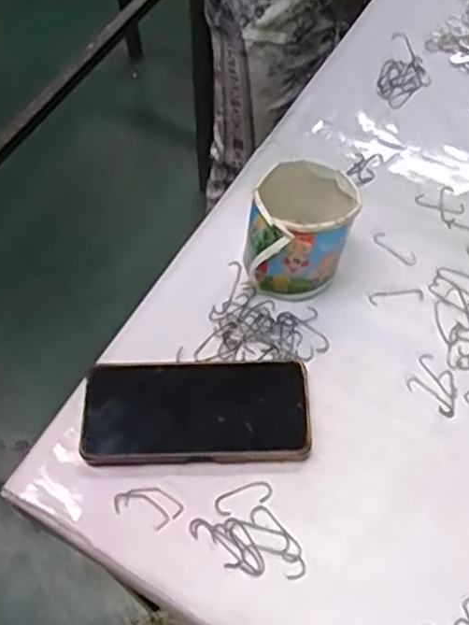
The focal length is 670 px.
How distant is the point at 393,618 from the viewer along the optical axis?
0.427m

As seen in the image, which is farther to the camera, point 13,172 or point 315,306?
point 13,172

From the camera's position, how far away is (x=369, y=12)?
2.568 feet

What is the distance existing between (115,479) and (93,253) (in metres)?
1.489

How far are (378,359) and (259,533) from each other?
16.8cm

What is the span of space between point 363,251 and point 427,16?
1.106 ft

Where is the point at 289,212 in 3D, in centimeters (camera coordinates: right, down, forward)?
(4.3, -7.9, 53.7)

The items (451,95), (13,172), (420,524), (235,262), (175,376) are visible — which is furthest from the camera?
(13,172)

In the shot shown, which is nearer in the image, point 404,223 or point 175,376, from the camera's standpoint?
point 175,376

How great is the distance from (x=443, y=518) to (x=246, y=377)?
0.174 metres

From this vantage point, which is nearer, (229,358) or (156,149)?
(229,358)

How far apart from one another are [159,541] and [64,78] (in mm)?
1251

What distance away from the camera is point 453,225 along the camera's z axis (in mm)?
604

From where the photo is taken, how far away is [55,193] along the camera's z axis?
1.883 metres

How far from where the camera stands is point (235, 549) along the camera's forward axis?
1.515ft

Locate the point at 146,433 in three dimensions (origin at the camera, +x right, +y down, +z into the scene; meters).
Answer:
(-0.066, 0.090, 0.501)

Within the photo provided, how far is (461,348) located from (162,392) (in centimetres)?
23.9

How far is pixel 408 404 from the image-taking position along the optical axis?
0.514m

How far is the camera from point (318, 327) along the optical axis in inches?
21.85

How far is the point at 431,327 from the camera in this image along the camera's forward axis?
0.550 m

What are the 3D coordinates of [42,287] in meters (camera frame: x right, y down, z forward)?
(-0.480, -0.062, 1.681)

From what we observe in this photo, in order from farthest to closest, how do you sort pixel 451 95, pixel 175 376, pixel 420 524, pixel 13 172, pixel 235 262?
pixel 13 172, pixel 451 95, pixel 235 262, pixel 175 376, pixel 420 524

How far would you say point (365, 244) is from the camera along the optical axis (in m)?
0.593
